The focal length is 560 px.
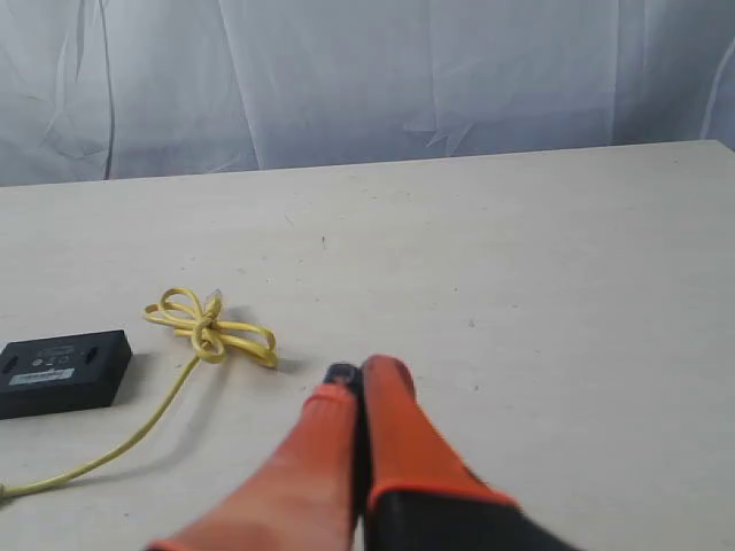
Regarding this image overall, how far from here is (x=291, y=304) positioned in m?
0.461

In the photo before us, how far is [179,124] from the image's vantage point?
29.88 inches

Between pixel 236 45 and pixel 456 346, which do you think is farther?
pixel 236 45

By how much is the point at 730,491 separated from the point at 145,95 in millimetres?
731

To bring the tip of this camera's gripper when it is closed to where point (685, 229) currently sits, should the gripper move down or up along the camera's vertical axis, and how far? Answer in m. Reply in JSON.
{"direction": "up", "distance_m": 0.052}

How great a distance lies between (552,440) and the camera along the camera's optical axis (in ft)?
1.080

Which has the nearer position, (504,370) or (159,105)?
(504,370)

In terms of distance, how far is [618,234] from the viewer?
0.507 metres

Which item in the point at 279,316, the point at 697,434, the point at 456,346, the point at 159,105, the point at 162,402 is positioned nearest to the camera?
the point at 697,434

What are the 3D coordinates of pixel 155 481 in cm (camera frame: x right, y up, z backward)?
(-12.0, -13.1, -32.6)

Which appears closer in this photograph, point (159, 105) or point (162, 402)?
point (162, 402)

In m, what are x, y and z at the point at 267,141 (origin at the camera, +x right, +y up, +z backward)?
(-0.133, 0.148, -0.761)

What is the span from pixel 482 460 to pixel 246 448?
0.456ft

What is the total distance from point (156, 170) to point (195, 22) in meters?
0.218

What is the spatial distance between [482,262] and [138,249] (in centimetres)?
33.3

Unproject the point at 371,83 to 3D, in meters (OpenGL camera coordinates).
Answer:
(0.007, 0.210, -0.707)

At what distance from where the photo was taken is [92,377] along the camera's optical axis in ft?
1.216

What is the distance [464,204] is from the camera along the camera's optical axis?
22.86 inches

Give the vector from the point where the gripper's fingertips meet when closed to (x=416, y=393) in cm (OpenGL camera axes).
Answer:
(3.3, -5.9, -24.5)

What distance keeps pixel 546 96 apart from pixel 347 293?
0.402 m

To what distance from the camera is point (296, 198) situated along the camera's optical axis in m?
0.631

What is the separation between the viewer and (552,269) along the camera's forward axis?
472 millimetres

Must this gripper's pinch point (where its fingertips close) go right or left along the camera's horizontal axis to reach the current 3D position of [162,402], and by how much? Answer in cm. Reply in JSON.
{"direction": "left", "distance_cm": 12.8}

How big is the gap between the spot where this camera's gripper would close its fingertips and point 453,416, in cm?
24.6

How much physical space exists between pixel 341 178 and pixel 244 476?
0.404 metres

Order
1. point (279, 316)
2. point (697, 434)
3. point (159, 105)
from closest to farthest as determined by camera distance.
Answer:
point (697, 434)
point (279, 316)
point (159, 105)

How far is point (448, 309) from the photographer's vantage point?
1.437 feet
